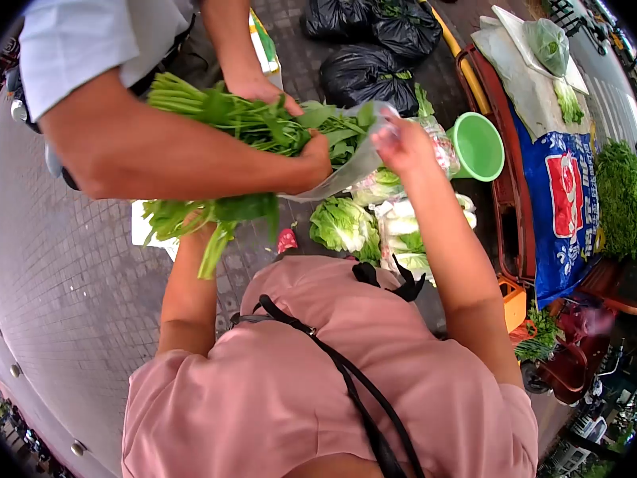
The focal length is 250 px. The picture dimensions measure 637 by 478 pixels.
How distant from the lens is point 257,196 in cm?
31.2

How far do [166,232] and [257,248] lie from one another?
38.29 inches

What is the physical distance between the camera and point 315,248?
1251 mm

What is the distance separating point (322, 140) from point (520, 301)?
1.362 metres

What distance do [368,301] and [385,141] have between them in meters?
0.229

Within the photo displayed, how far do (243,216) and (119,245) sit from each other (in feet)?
4.534

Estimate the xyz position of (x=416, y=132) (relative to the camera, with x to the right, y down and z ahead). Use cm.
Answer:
(13.8, -15.0, 30.2)

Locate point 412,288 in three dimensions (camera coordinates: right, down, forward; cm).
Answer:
(13.9, 7.3, 33.7)

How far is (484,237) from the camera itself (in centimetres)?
124.5

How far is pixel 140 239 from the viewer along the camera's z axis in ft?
3.623

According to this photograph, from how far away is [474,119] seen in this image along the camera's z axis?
1.025 m

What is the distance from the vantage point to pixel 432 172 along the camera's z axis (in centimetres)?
28.7

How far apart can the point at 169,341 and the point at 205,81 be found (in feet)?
1.820

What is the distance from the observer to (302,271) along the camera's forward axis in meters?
0.404

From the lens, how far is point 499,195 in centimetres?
105.4

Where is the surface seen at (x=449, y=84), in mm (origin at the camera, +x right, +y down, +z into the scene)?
(826, -980, 1148)

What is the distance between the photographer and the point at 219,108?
0.185 meters
